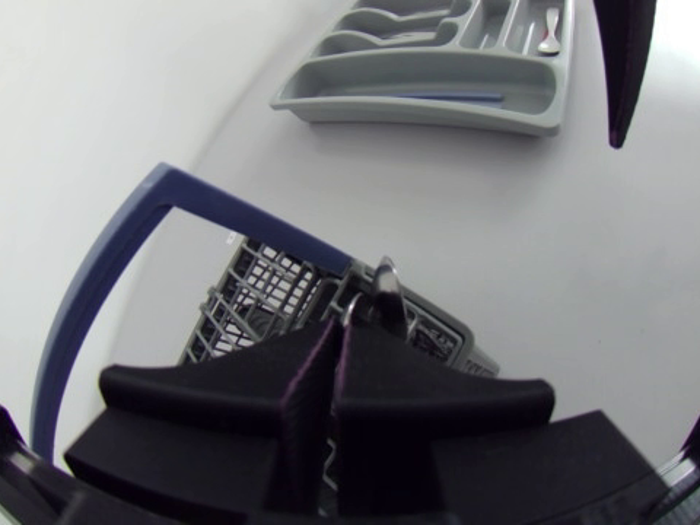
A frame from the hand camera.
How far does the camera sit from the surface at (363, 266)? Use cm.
14.2
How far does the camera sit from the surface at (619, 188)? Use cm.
18.8
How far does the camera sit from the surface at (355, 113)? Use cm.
34.3
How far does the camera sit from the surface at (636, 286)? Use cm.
16.1
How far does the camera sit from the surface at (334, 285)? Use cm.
14.5
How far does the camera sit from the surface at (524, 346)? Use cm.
19.6
